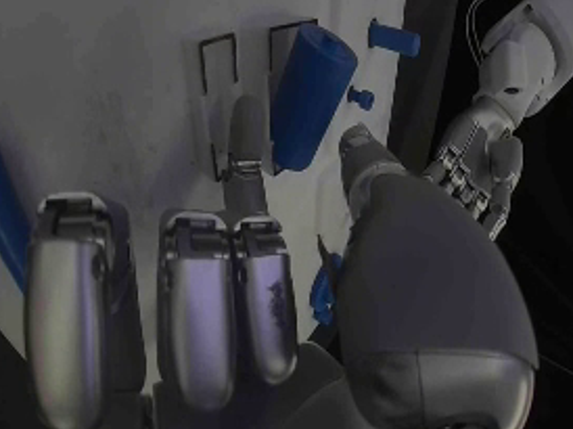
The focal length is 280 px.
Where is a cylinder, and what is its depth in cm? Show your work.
Location: (318, 68)
Endpoints: (278, 90), (333, 110)
Apparent size = sqrt((333 - 278)^2 + (110 - 90)^2) = 59 px
Real size ≈ 2.9 cm
Depth = focal length * real size / apparent size = 280 * 2.9 / 59 = 13.8 cm
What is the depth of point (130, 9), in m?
0.09
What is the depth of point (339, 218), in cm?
29.5
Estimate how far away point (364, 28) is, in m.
0.22
